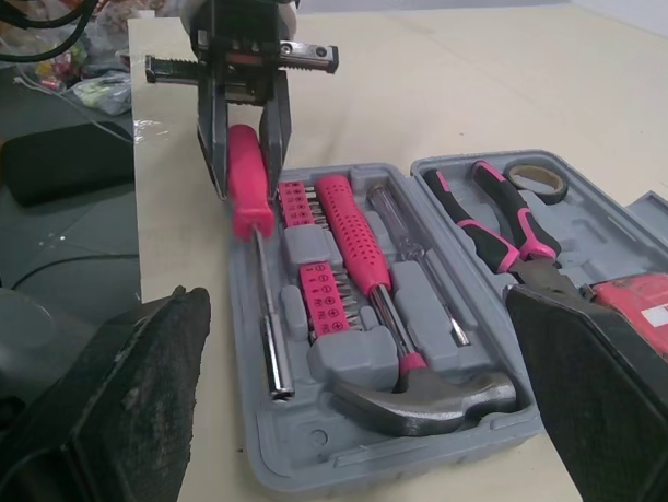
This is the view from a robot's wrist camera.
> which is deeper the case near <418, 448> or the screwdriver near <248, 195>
the screwdriver
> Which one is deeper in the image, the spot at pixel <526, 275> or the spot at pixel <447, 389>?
the spot at pixel <526, 275>
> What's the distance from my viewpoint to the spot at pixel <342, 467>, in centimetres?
15.2 cm
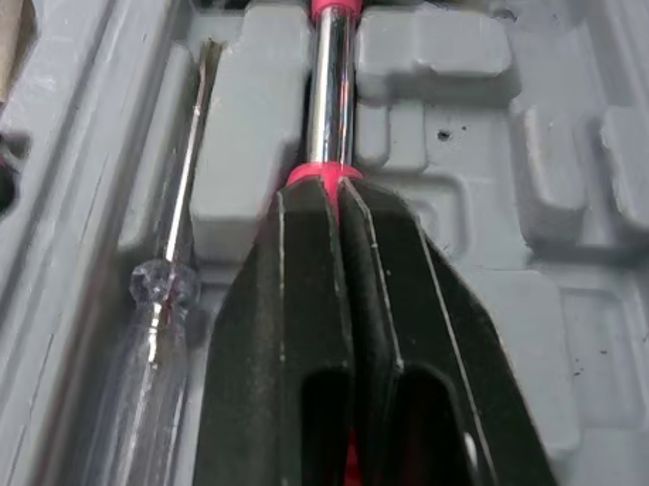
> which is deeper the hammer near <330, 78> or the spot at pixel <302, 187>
the hammer near <330, 78>
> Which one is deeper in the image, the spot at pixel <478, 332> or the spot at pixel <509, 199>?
the spot at pixel <509, 199>
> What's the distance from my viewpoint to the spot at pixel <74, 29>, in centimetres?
12.5 cm
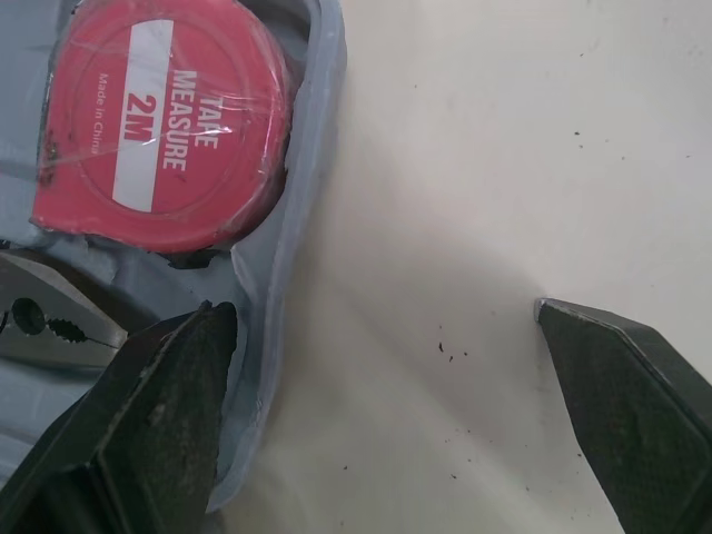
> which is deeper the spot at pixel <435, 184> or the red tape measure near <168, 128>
the spot at pixel <435, 184>
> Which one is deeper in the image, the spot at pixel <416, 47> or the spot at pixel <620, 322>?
the spot at pixel <416, 47>
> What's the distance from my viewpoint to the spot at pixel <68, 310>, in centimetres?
9.6 cm
